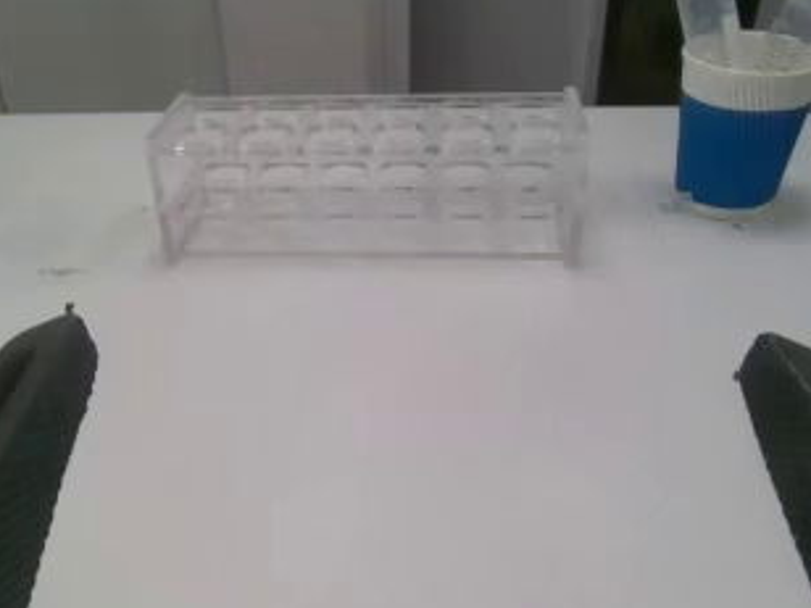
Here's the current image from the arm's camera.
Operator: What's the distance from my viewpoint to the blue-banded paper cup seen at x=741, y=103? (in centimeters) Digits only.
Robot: 46
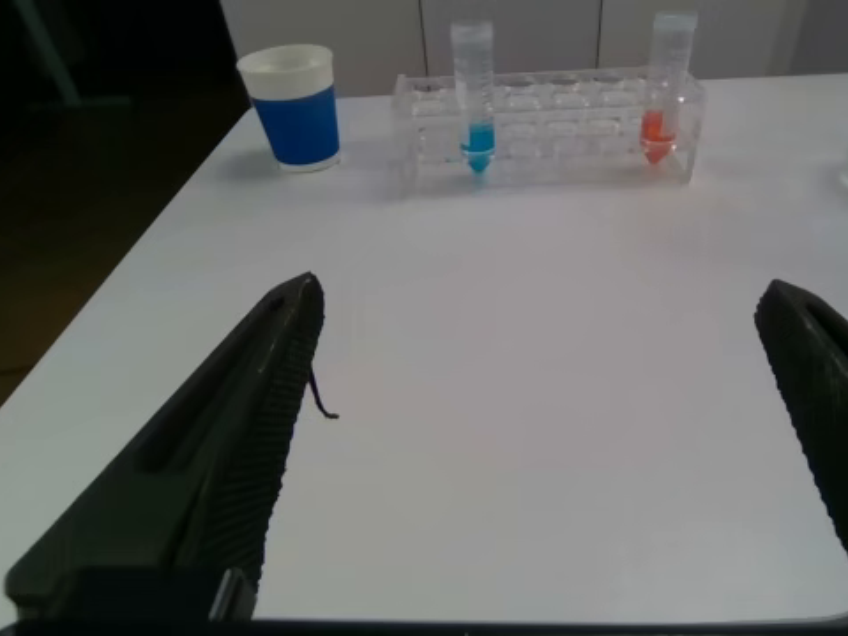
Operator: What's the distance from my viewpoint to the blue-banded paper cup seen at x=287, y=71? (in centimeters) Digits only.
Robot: 44
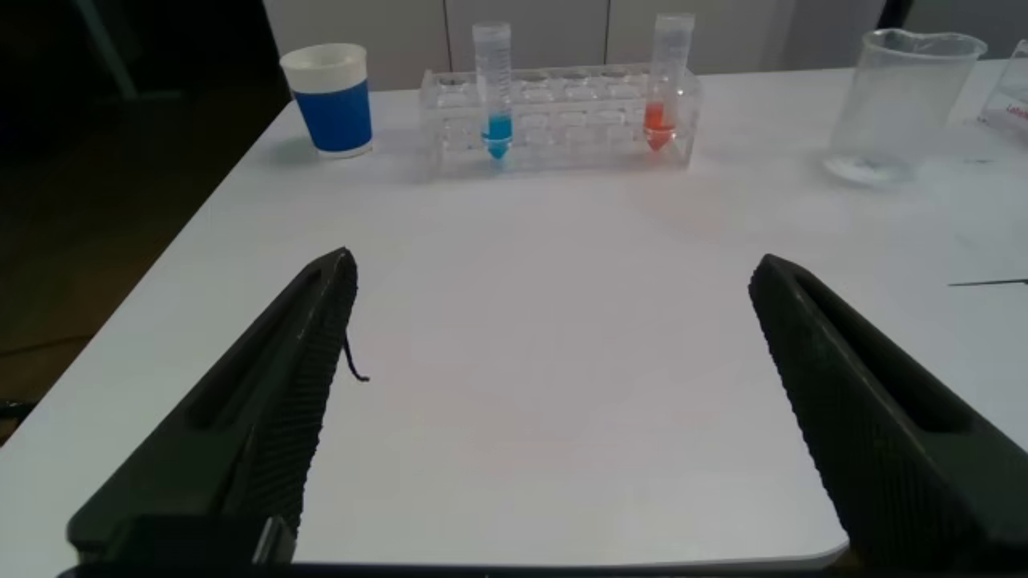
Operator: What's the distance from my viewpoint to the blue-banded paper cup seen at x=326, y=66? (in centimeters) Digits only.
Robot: 45
